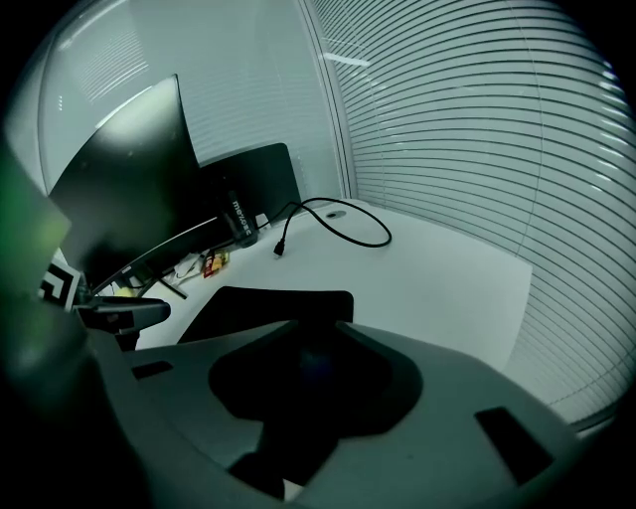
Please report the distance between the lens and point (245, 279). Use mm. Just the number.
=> 260
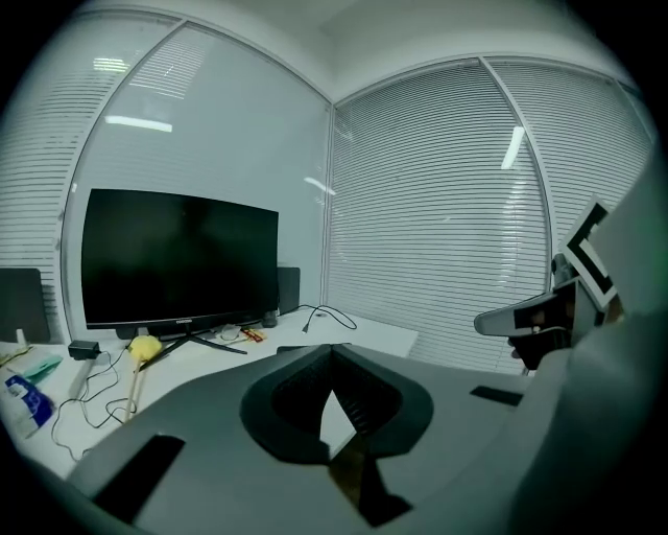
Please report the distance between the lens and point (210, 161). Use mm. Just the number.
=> 413
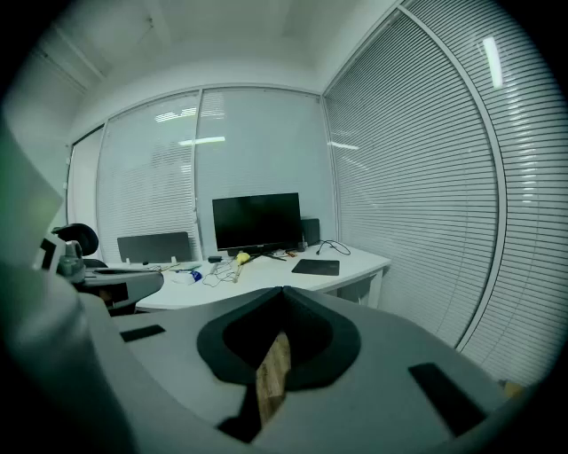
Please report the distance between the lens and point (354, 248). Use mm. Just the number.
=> 925
